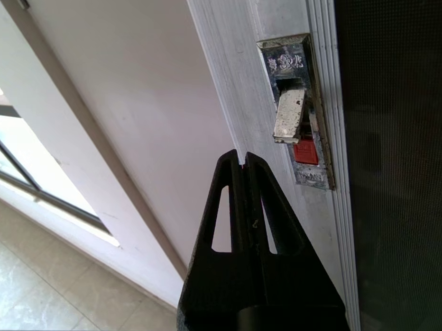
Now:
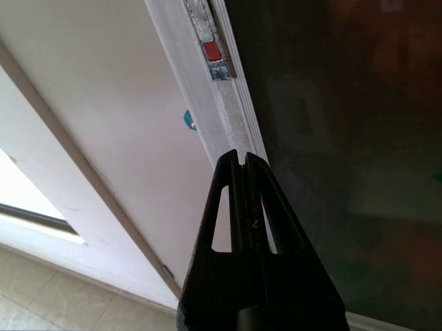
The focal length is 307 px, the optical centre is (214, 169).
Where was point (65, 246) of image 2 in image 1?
[102, 244]
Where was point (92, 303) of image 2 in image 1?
[122, 301]
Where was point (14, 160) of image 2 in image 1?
[59, 162]
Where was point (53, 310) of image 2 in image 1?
[85, 302]
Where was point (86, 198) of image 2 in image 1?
[124, 209]
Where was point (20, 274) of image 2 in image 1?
[59, 260]
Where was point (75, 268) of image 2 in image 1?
[110, 264]
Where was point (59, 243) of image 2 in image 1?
[96, 240]
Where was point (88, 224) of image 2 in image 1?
[125, 232]
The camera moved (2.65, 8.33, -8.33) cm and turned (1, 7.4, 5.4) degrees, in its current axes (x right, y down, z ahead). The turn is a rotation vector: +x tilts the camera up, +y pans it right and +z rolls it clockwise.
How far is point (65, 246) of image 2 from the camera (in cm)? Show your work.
Same point in image 1: (102, 244)
Lens distortion: small
Corrected for the turn = (102, 244) rotated by (-1, -7.4, -5.4) degrees = (62, 267)
Shift in y = 267 - 246 = 21 px
Pixels from centre = 267 - 169 = 98 px
Depth = (focal length * move down - pixels from centre * move ahead) / shift = (307 * 8.33 - 98 * (-8.33)) / 21 = (2557.31 - (-816.34)) / 21 = 3373.65 / 21 = 160.7 cm
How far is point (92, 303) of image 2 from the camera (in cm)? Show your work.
Same point in image 1: (122, 301)
Lens distortion: small
Corrected for the turn = (122, 301) rotated by (-1, -7.4, -5.4) degrees = (90, 324)
Shift in y = 324 - 303 = 21 px
Pixels from centre = 324 - 169 = 155 px
Depth = (focal length * move down - pixels from centre * move ahead) / shift = (307 * 8.33 - 155 * (-8.33)) / 21 = (2557.31 - (-1291.15)) / 21 = 3848.46 / 21 = 183.3 cm
